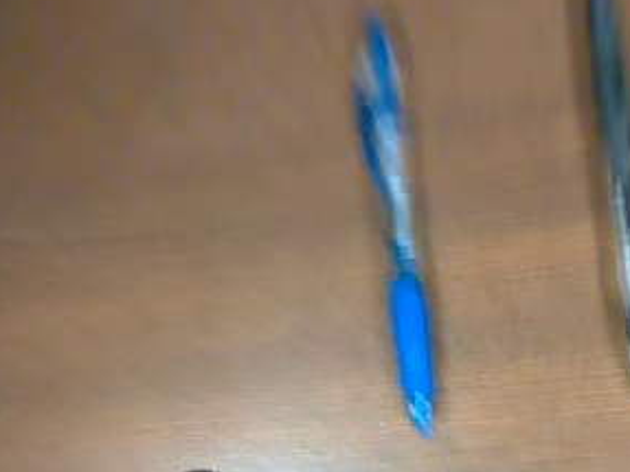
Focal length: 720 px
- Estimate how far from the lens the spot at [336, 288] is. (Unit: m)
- 0.260 m
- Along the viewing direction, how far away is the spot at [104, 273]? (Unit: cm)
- 29.3 cm
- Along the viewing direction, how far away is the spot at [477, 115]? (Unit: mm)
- 235 mm
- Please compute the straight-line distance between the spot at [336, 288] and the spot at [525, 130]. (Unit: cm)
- 8.7 cm
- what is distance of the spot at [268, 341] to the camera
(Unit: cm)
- 27.2 cm
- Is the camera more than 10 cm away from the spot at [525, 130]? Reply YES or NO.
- YES
